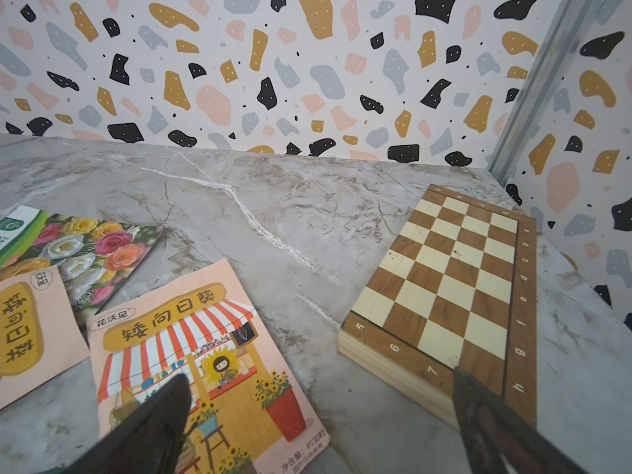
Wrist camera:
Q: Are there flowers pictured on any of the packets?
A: Yes, some of the packets have flowers printed on them.
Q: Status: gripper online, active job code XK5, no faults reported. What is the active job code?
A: XK5
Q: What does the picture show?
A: A brown and cream checkered board and several colourful printed packets lie on a grey marbled surface, with a terrazzo-patterned backdrop behind them.
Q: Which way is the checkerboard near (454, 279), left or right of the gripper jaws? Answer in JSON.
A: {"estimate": "right"}
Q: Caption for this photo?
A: Checkered board and flower packets on a marbled surface
